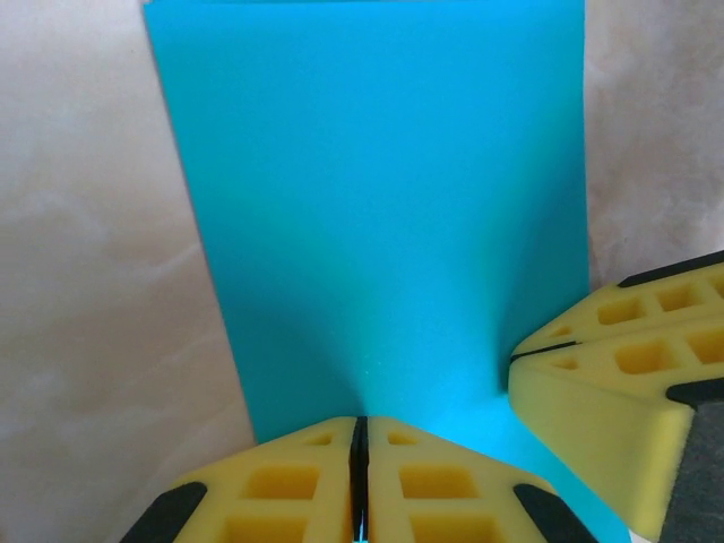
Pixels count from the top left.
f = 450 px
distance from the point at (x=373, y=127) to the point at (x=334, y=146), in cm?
About 1.0 cm.
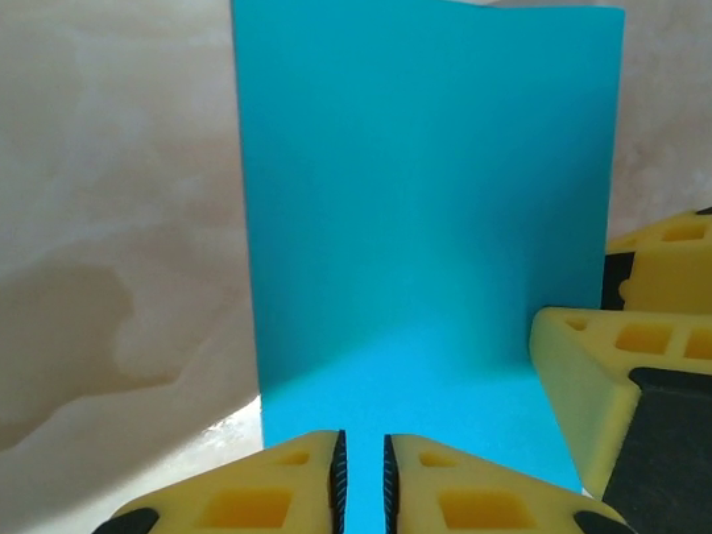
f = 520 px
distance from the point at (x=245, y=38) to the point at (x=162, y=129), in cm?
About 2.2 cm.
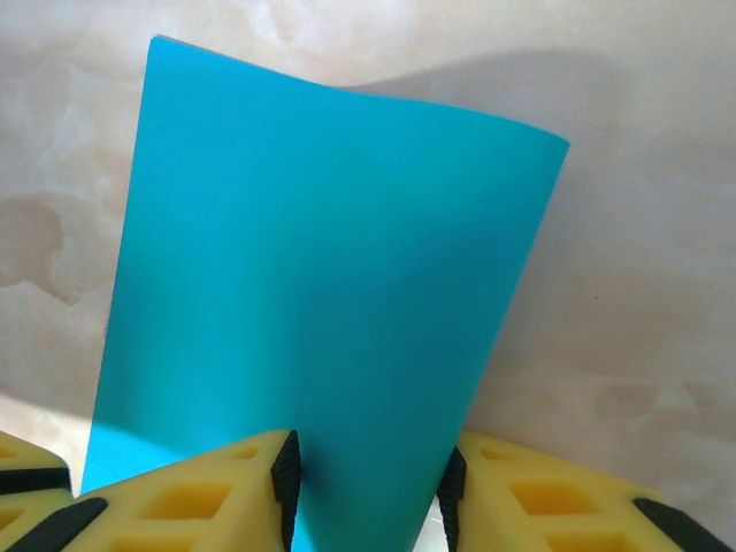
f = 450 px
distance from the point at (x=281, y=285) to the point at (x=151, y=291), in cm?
About 3.8 cm.
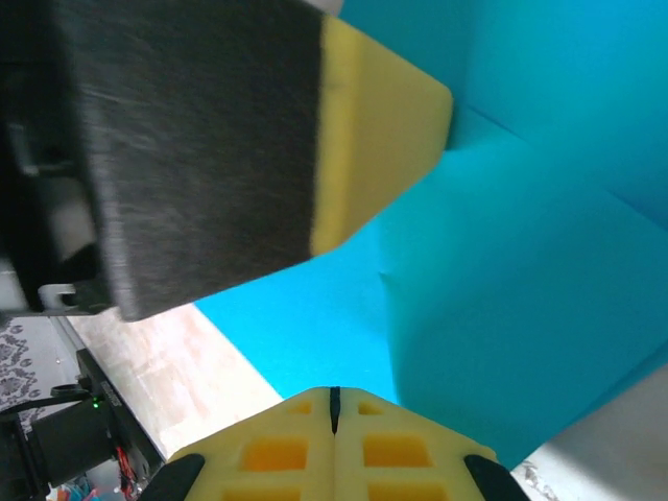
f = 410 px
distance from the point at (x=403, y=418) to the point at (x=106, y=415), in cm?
About 40.2 cm.
